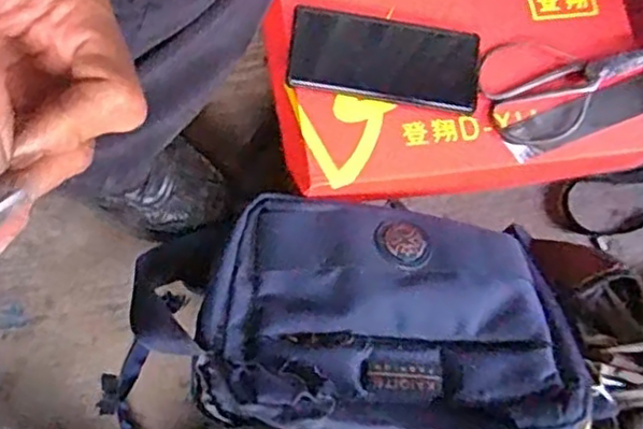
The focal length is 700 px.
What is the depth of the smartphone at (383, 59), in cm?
59.4
